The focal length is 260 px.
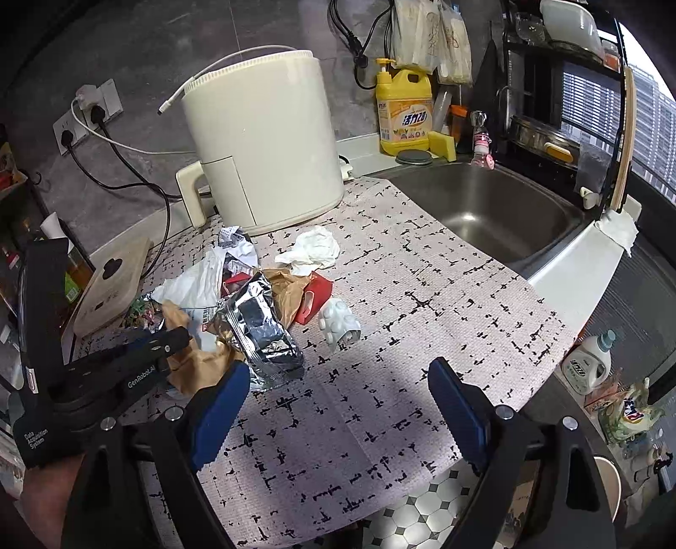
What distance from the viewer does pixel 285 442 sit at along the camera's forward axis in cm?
17.5

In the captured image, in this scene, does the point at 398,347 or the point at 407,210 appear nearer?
the point at 398,347

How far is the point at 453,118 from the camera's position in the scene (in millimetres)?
550

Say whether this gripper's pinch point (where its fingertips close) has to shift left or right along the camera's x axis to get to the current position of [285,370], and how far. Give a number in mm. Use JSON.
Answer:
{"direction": "left", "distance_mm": 44}

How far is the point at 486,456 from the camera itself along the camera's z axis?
0.058 metres

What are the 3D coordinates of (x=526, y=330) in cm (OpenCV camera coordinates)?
(18.2, 3.9, 20.0)

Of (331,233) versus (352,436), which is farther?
(331,233)

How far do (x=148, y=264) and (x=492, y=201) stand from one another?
75.1 cm

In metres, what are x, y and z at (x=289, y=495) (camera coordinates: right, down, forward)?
(-0.035, 0.150, 0.144)

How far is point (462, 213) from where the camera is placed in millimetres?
564

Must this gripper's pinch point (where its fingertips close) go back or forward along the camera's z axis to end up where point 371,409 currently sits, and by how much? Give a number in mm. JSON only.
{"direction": "forward", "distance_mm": 57}

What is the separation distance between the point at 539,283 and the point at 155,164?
2.233 ft

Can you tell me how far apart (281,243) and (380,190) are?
0.579 feet

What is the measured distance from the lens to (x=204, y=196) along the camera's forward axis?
0.478 metres

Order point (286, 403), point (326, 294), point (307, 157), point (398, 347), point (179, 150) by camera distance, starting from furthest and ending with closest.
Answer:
point (179, 150), point (307, 157), point (326, 294), point (398, 347), point (286, 403)

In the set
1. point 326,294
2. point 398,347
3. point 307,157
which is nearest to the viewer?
point 398,347

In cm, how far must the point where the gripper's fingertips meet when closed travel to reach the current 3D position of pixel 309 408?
9.1

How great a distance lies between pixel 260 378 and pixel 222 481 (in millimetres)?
99

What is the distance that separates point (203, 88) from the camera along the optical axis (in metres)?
0.207

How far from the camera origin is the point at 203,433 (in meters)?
0.068

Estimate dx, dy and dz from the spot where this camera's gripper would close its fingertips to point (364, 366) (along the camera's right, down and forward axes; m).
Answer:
(0.021, 0.029, 0.084)

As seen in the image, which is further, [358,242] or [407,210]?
[407,210]

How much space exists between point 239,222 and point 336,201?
5.86 inches

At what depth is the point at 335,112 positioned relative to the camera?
494 millimetres

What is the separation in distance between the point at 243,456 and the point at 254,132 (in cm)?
34.0

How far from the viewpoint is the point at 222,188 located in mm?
316

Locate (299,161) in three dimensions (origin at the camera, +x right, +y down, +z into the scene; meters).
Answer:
(-0.050, -0.169, 0.309)
